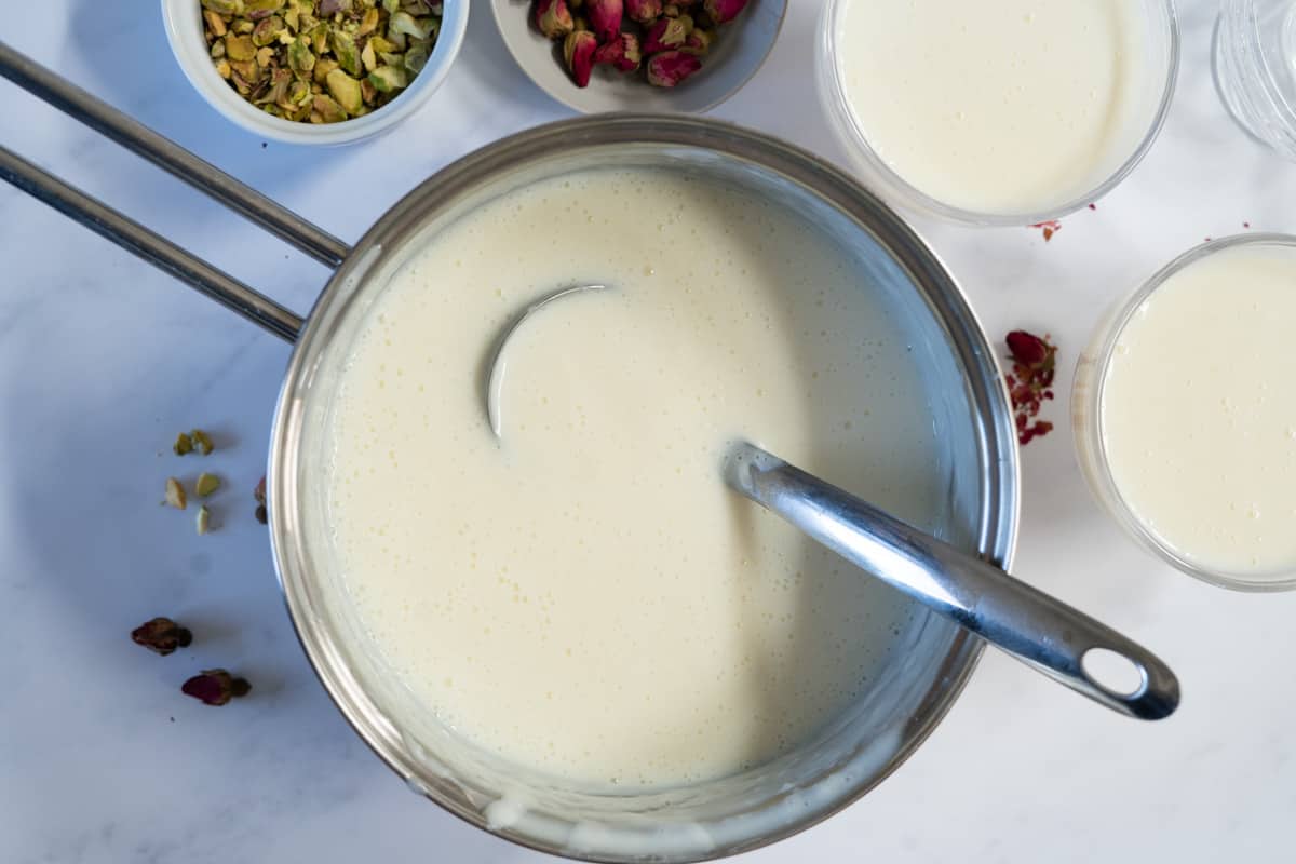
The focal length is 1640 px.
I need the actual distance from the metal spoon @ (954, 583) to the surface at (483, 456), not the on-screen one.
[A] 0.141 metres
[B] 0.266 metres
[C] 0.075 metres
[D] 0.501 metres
A
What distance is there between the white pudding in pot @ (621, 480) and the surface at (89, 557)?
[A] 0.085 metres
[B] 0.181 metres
B
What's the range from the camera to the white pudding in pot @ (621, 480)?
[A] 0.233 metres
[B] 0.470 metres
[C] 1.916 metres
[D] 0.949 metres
B
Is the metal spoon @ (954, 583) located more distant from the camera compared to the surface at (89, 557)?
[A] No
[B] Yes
A
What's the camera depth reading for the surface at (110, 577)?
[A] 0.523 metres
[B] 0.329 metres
A
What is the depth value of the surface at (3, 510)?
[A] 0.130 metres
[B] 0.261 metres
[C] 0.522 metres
C
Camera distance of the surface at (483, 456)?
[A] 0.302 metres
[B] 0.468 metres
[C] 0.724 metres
B
